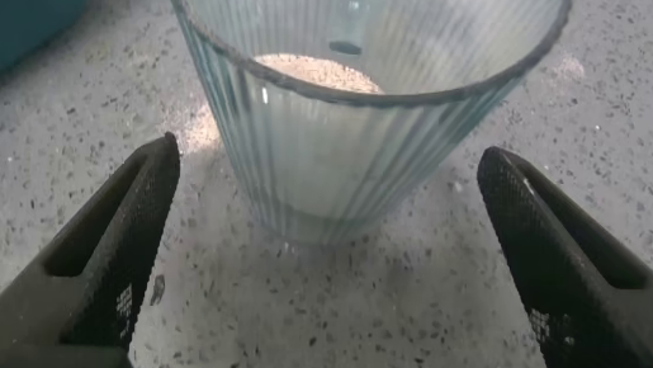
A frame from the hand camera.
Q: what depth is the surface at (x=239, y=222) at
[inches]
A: 6.6 inches
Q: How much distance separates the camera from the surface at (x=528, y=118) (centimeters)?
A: 20.8 centimeters
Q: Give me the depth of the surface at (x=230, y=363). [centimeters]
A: 14.4 centimeters
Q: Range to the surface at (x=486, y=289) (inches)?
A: 6.6 inches
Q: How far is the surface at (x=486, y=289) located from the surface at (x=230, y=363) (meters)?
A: 0.102 meters
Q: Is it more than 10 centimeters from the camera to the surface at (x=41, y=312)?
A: no
